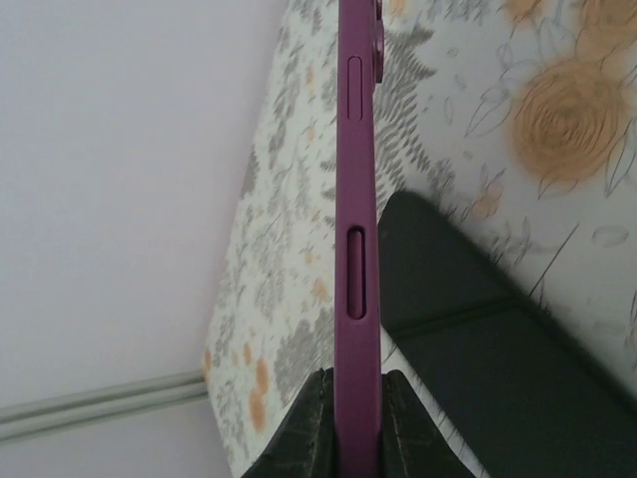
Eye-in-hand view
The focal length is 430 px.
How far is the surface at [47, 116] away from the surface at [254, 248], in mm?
Roughly 189 mm in a straight line.
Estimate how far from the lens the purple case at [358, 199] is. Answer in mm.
That's 79 mm.
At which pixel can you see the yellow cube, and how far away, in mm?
I don't see the yellow cube anywhere in the frame.
